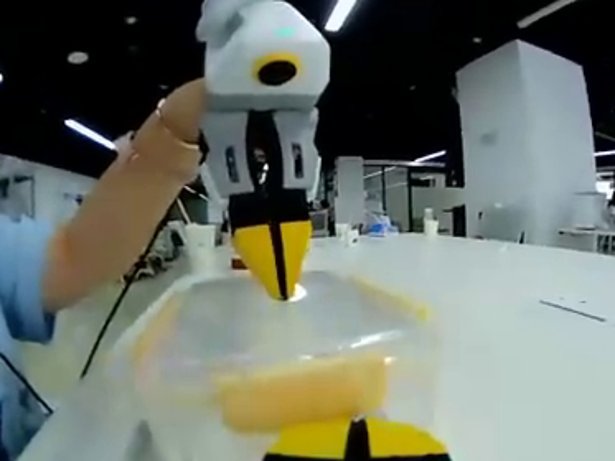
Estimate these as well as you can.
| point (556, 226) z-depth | 2486 mm |
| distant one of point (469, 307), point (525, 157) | point (525, 157) |
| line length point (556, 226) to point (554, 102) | 1216 mm |
